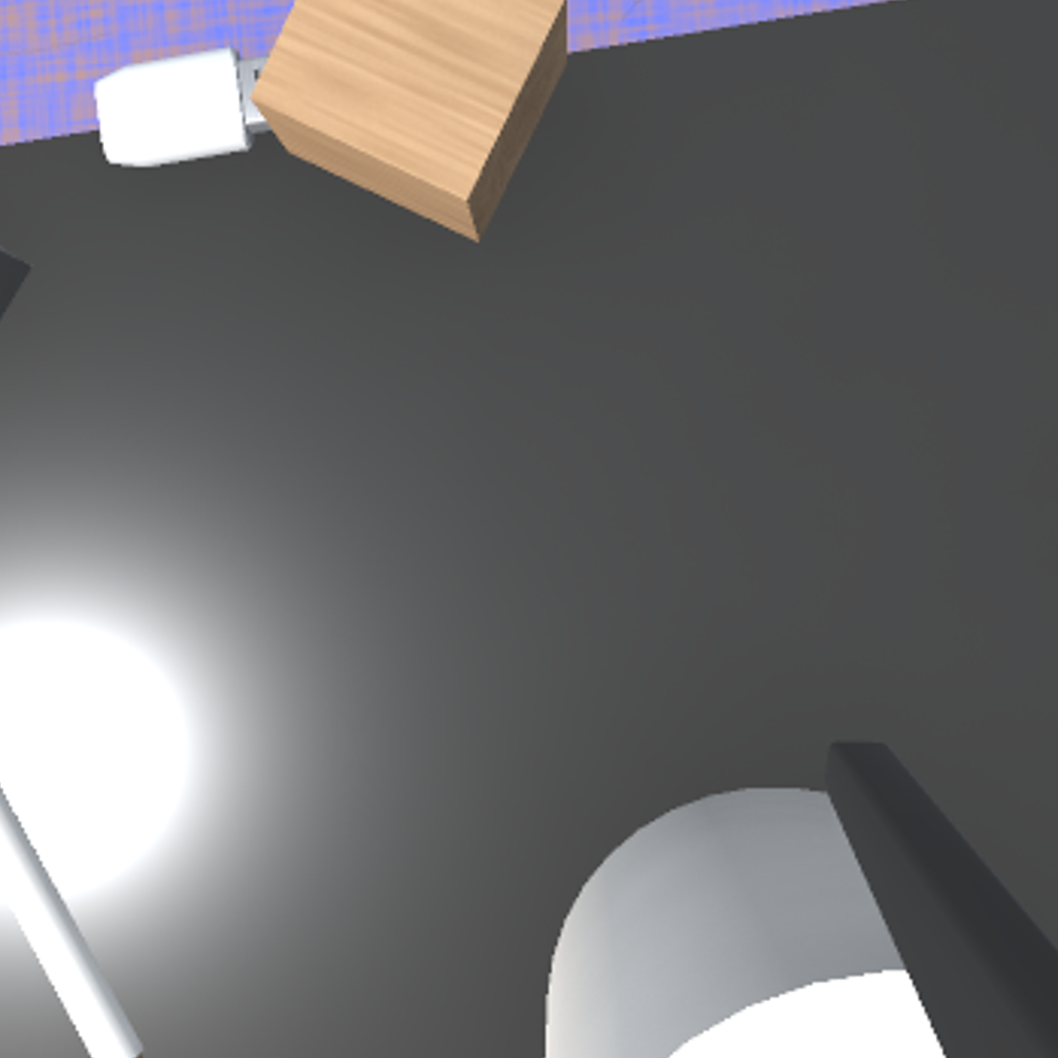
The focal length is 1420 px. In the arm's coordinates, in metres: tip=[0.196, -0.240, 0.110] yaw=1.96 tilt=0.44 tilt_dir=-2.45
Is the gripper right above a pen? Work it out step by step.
Pen: at (31, 895)
Spot straight below the gripper: (449, 681)
Offset right in the image: about -0.079 m
Offset up in the image: about -0.041 m
Image right, in the arm's axes = (cos(yaw), sin(yaw)) = (cos(1.96), sin(1.96)) = (-0.379, 0.925)
Image up, in the arm's axes = (-sin(yaw), cos(yaw)) = (-0.925, -0.379)
Move = offset right * image right + offset up * image up = -0.079 * (-0.379, 0.925) + (-0.041) * (-0.925, -0.379) = (0.068, -0.058) m
Target = tip + move = (0.196, -0.240) + (0.068, -0.058) = (0.264, -0.298) m
Distance to move = sqrt(0.068^2 + (-0.058)^2) = 0.089 m
Lined up (within 0.02 m)? 0.089 >= 0.02, so no
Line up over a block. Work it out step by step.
Block: at (413, 68)
Spot straight below the gripper: (449, 681)
Offset right in the image: about -0.002 m
Offset up in the image: about 0.103 m
Image right, in the arm's axes = (cos(yaw), sin(yaw)) = (cos(1.96), sin(1.96)) = (-0.379, 0.925)
Image up, in the arm's axes = (-sin(yaw), cos(yaw)) = (-0.925, -0.379)
Move = offset right * image right + offset up * image up = -0.002 * (-0.379, 0.925) + 0.103 * (-0.925, -0.379) = (-0.095, -0.041) m
Target = tip + move = (0.196, -0.240) + (-0.095, -0.041) = (0.101, -0.281) m
Distance to move = sqrt((-0.095)^2 + (-0.041)^2) = 0.103 m
Lined up before moving (within 0.02 m)? 0.103 >= 0.02, so no
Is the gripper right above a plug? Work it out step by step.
Plug: at (180, 107)
Spot straight below the gripper: (449, 681)
Offset right in the image: about -0.048 m
Offset up in the image: about 0.107 m
Image right, in the arm's axes = (cos(yaw), sin(yaw)) = (cos(1.96), sin(1.96)) = (-0.379, 0.925)
Image up, in the arm's axes = (-sin(yaw), cos(yaw)) = (-0.925, -0.379)
Move = offset right * image right + offset up * image up = -0.048 * (-0.379, 0.925) + 0.107 * (-0.925, -0.379) = (-0.081, -0.085) m
Target = tip + move = (0.196, -0.240) + (-0.081, -0.085) = (0.115, -0.325) m
Distance to move = sqrt((-0.081)^2 + (-0.085)^2) = 0.117 m
Lined up (within 0.02 m)? 0.117 >= 0.02, so no
